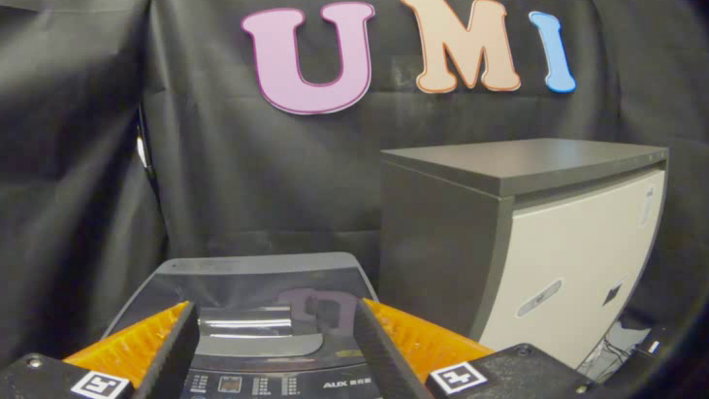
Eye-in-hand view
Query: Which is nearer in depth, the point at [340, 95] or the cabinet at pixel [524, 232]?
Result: The cabinet at pixel [524, 232] is nearer the lens.
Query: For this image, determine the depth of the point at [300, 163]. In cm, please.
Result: Roughly 71.6 centimetres from the viewpoint.
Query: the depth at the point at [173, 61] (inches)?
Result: I'd estimate 22.1 inches.
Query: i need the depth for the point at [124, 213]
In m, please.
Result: Maybe 0.521 metres.
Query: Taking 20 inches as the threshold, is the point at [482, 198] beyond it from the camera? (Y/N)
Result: N
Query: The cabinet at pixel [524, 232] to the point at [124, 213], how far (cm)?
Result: Estimated: 66.4 centimetres.
